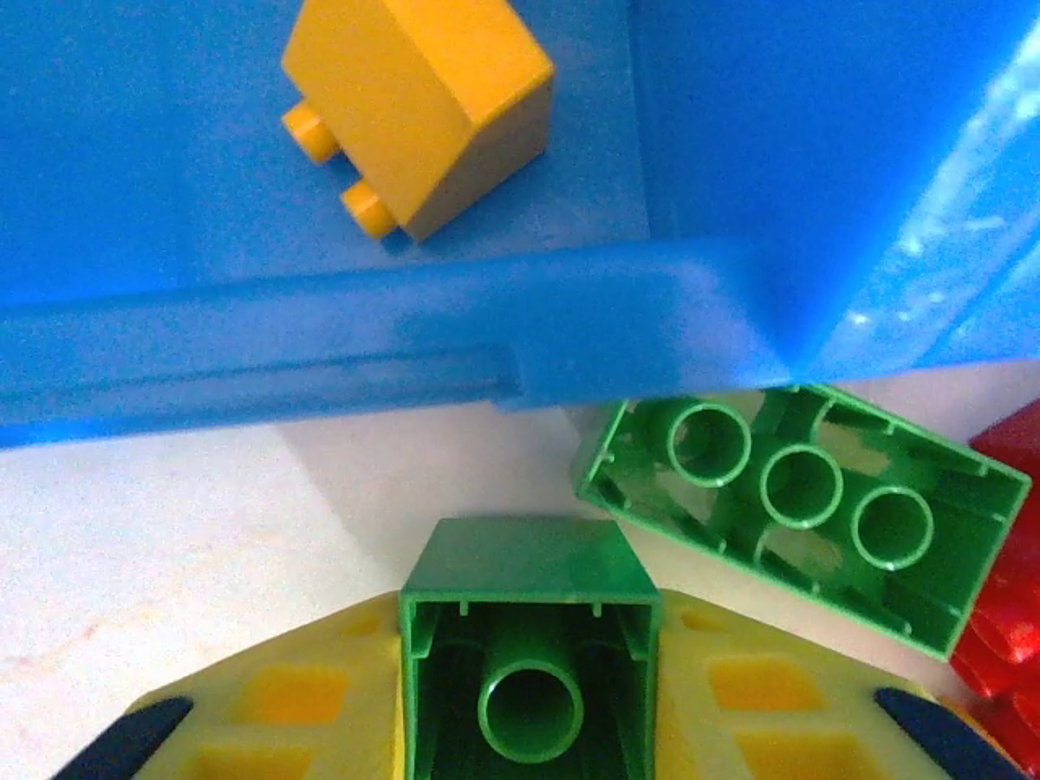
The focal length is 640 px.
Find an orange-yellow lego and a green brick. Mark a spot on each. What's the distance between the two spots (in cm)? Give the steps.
Orange-yellow lego: pixel (431, 93), depth: about 8.6 cm
Green brick: pixel (806, 486), depth: about 10.3 cm
Difference in the image plane: about 8.1 cm
Depth difference = 10.3 - 8.6 = 1.7 cm
Total distance = sqrt(difference in the image plane^2 + depth difference^2) = sqrt(8.1^2 + 1.7^2) = 8.3 cm
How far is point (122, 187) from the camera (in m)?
0.114
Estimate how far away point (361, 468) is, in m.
0.119
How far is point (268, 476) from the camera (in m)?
0.119
